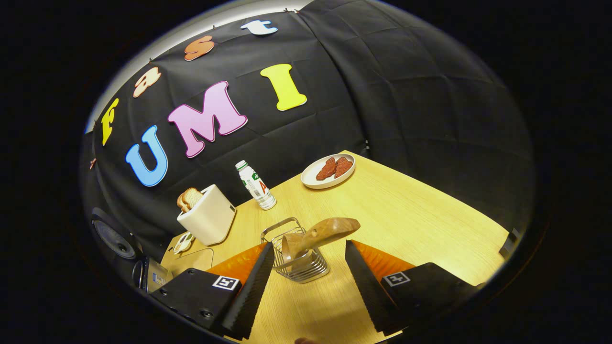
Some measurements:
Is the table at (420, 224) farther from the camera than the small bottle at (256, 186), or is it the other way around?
the small bottle
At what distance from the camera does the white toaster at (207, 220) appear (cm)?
39.3 centimeters
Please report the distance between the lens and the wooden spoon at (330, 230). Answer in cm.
11.2 centimeters
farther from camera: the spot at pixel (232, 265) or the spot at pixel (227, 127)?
the spot at pixel (227, 127)
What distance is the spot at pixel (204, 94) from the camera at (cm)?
52.5 centimeters
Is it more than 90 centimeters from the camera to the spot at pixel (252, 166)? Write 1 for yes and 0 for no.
0
